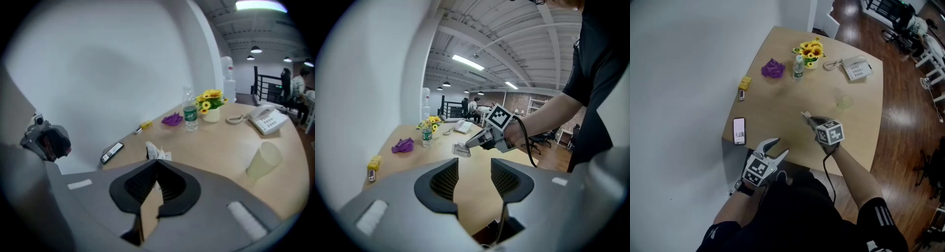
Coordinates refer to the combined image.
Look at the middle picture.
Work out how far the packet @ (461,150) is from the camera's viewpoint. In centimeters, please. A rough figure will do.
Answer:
I'd say 26 cm.
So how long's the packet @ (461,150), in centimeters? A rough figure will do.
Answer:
Around 7 cm, longest side.
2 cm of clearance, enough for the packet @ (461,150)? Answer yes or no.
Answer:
no
